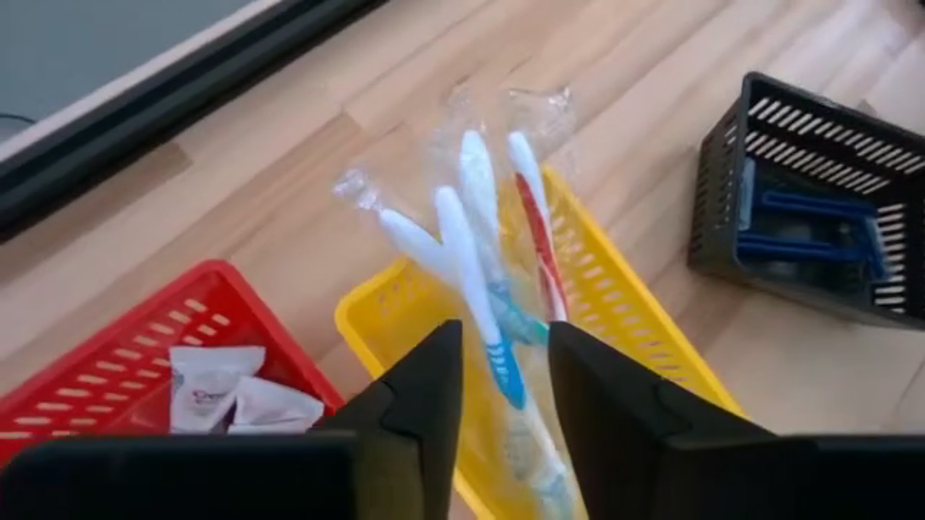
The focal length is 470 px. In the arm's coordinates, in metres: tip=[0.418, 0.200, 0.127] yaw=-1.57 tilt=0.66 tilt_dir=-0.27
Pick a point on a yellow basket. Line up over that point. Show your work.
Yellow basket: pixel (635, 325)
Spot straight below the gripper: (434, 376)
Error right in the picture: about 0.088 m
Error up in the picture: about 0.022 m
Picture right, in the arm's axes = (cos(yaw), sin(yaw)) = (cos(-1.57), sin(-1.57)) = (0.001, -1.000)
Picture up, in the arm's axes = (-sin(yaw), cos(yaw)) = (1.000, 0.001)
Move = error right * picture right + error up * picture up = 0.088 * (0.001, -1.000) + 0.022 * (1.000, 0.001) = (0.022, -0.088) m
Goal = tip + move = (0.418, 0.200) + (0.022, -0.088) = (0.440, 0.112) m
Distance to move = sqrt(0.022^2 + (-0.088)^2) = 0.091 m
Already lined up (within 0.02 m)? 0.091 >= 0.02, so no
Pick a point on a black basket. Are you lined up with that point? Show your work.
Black basket: pixel (810, 188)
Spot straight below the gripper: (434, 376)
Error right in the picture: about 0.237 m
Error up in the picture: about 0.118 m
Picture right, in the arm's axes = (cos(yaw), sin(yaw)) = (cos(-1.57), sin(-1.57)) = (0.001, -1.000)
Picture up, in the arm's axes = (-sin(yaw), cos(yaw)) = (1.000, 0.001)
Move = error right * picture right + error up * picture up = 0.237 * (0.001, -1.000) + 0.118 * (1.000, 0.001) = (0.118, -0.237) m
Goal = tip + move = (0.418, 0.200) + (0.118, -0.237) = (0.536, -0.037) m
Distance to move = sqrt(0.118^2 + (-0.237)^2) = 0.265 m
Lined up (within 0.02 m)? 0.265 >= 0.02, so no
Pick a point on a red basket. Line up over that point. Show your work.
Red basket: pixel (138, 354)
Spot straight below the gripper: (434, 376)
Error right in the picture: about -0.119 m
Error up in the picture: about 0.005 m
Picture right, in the arm's axes = (cos(yaw), sin(yaw)) = (cos(-1.57), sin(-1.57)) = (0.001, -1.000)
Picture up, in the arm's axes = (-sin(yaw), cos(yaw)) = (1.000, 0.001)
Move = error right * picture right + error up * picture up = -0.119 * (0.001, -1.000) + 0.005 * (1.000, 0.001) = (0.005, 0.119) m
Goal = tip + move = (0.418, 0.200) + (0.005, 0.119) = (0.423, 0.319) m
Distance to move = sqrt(0.005^2 + 0.119^2) = 0.119 m
Already lined up (within 0.02 m)? 0.119 >= 0.02, so no
